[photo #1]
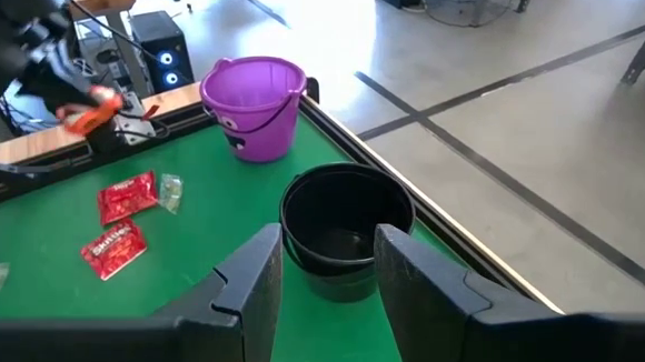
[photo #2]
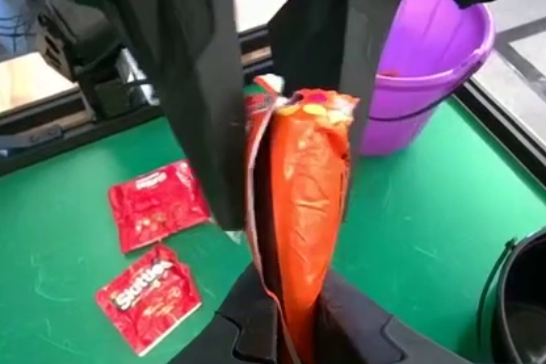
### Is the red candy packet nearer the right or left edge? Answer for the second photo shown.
left

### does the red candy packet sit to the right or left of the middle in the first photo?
left

